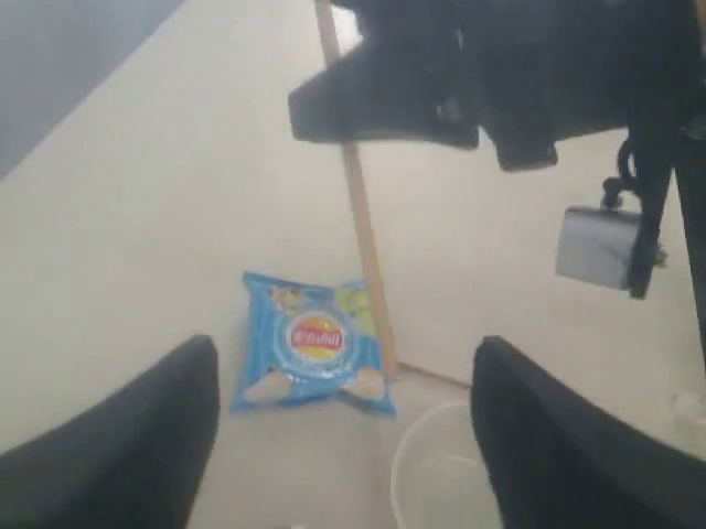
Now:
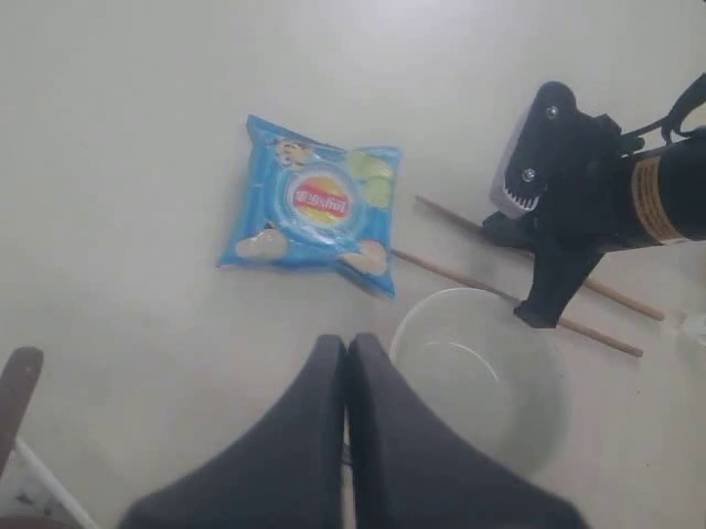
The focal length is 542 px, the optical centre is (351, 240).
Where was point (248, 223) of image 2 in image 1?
[253, 369]
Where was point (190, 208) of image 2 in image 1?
hidden
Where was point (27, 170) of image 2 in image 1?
[56, 351]
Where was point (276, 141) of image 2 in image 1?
[270, 291]
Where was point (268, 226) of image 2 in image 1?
[271, 370]
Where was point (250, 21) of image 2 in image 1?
[239, 185]
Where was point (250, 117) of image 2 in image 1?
[245, 273]
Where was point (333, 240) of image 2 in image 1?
[332, 373]
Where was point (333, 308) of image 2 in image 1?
[340, 437]
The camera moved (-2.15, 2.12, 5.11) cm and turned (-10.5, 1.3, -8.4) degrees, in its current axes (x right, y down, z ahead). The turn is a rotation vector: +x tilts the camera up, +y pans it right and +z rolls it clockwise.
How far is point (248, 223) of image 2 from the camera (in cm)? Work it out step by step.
Same point in image 1: (253, 369)
Lens distortion: small
Without the rotation = (253, 369) rotated by (10.5, -1.3, 8.4) degrees = (232, 252)
Shift in y = 252 - 223 = 29 px
Pixels from centre = 252 - 240 = 12 px
Depth = (focal length · move down - pixels from centre · move ahead) / shift = (542 · 2.12 - 12 · 5.11) / 29 = (1149.04 - 61.32) / 29 = 1087.72 / 29 = 37.5 cm
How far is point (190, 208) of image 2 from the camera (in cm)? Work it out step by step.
Same point in image 1: hidden, so can't triangulate
Depth by eye ≈ 39.6 cm
